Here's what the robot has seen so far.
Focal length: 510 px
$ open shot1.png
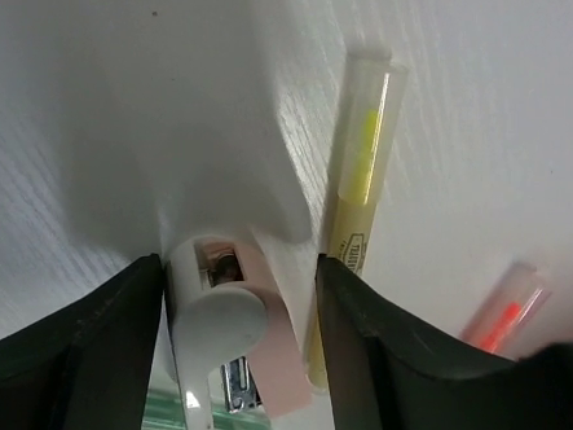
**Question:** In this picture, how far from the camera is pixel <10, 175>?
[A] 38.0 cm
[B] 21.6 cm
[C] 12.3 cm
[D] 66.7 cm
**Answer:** C

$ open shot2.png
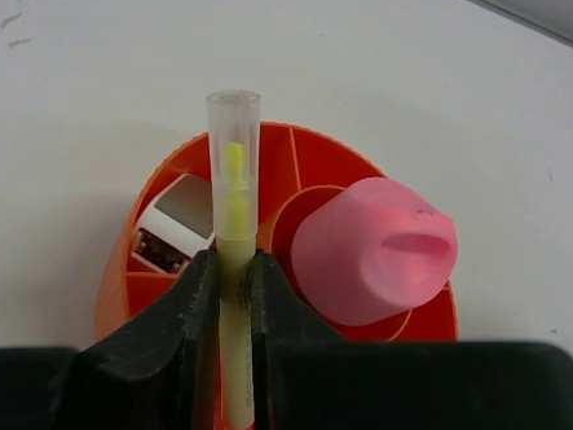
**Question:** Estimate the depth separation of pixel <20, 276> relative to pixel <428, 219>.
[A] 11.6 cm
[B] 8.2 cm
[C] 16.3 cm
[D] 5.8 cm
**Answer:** B

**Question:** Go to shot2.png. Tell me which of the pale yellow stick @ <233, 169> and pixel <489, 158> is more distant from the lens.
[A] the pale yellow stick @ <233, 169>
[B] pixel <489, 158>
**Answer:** B

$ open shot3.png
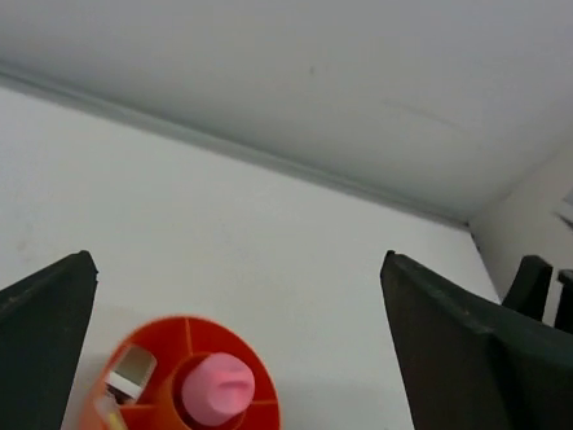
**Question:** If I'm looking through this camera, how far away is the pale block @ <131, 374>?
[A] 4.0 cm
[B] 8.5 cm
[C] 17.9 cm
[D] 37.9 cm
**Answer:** D

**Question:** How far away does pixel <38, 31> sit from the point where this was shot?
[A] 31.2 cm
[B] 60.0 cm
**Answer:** B

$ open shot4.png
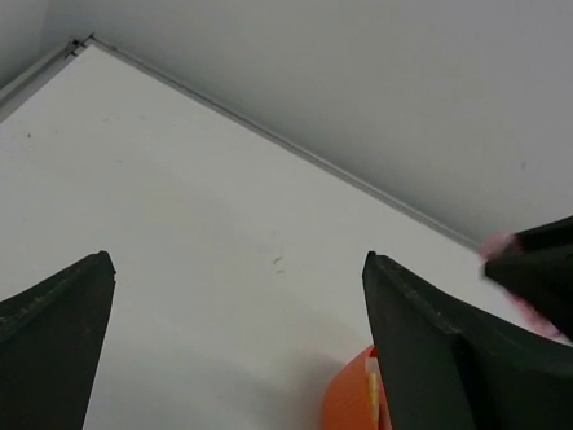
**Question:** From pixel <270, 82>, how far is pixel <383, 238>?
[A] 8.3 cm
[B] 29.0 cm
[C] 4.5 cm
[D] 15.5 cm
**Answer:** B

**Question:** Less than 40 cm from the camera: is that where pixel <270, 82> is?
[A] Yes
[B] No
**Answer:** B

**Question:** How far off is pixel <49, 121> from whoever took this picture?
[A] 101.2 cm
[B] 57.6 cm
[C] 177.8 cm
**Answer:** B

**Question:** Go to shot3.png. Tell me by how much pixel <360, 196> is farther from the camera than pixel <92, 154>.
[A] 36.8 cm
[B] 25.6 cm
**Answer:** B

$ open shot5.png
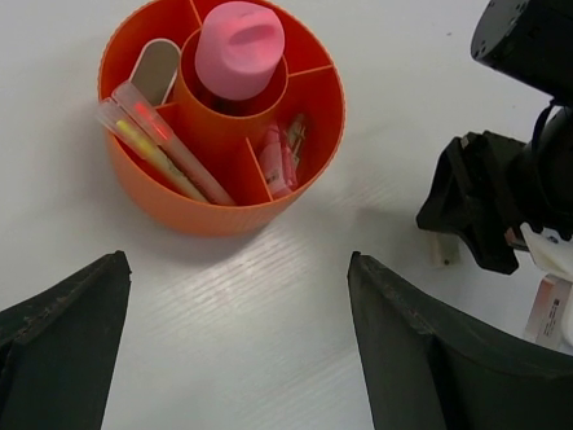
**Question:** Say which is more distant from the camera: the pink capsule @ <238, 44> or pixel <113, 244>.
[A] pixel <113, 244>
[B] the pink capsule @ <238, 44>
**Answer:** A

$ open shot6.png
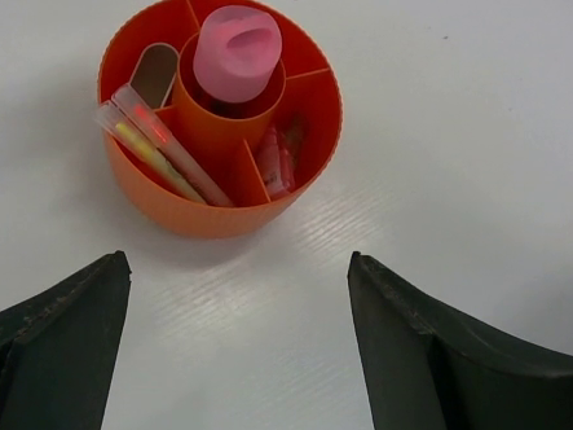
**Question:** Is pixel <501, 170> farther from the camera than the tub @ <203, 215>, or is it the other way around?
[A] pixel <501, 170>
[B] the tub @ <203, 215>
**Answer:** A

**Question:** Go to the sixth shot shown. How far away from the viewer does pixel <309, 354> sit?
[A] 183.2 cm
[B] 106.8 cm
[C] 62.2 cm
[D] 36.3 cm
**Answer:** D

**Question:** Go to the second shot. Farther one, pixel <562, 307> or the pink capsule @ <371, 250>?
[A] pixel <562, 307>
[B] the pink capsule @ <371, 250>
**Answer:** A

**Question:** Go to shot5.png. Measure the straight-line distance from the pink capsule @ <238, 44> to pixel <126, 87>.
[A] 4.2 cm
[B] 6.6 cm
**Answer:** B

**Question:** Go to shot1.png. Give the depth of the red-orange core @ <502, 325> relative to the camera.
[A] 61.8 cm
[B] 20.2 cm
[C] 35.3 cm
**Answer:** B

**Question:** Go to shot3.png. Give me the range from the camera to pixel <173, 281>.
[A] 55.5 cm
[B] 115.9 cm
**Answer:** A

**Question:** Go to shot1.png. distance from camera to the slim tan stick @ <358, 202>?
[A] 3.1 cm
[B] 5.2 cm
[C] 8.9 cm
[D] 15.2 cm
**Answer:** D

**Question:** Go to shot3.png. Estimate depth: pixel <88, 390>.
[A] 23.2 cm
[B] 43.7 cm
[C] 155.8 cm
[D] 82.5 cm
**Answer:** B

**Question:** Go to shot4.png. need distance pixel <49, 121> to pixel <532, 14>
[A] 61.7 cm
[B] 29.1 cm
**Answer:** A

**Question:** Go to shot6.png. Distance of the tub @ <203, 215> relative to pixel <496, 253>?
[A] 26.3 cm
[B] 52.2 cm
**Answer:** A

